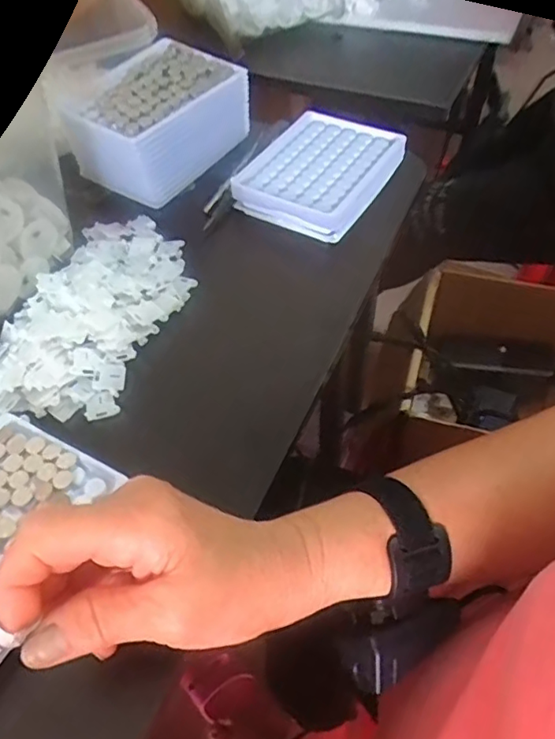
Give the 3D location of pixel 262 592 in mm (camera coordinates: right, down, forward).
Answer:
(-6, 96, 243)

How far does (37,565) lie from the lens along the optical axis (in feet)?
0.723

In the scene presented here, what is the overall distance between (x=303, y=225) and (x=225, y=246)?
3.41 inches

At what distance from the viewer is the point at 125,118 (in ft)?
1.411

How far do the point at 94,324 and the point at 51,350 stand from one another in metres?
0.032

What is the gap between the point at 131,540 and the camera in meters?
0.225

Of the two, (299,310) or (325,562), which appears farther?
(299,310)

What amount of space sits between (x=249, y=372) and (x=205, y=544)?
1.130 feet

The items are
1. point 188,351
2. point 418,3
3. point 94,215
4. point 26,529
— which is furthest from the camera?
point 418,3

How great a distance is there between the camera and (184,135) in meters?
0.453

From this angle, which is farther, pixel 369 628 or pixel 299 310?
pixel 299 310

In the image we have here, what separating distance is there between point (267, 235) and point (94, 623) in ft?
1.079

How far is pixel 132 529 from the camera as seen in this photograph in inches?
8.84

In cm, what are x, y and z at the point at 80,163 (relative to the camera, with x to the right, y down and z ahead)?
(-17.7, -18.5, 50.8)

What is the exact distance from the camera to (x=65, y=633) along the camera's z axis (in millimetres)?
231

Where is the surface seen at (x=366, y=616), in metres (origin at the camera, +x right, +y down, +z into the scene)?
(0.048, 0.132, 0.303)

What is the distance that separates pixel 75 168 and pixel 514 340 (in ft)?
1.727

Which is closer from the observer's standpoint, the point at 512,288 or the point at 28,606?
the point at 28,606

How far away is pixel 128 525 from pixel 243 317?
32.7 cm

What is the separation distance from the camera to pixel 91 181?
1.658 ft

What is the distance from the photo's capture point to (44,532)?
0.722 feet

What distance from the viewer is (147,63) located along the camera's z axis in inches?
18.77

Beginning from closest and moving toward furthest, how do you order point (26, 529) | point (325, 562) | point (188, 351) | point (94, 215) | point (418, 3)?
point (26, 529) < point (325, 562) < point (94, 215) < point (188, 351) < point (418, 3)
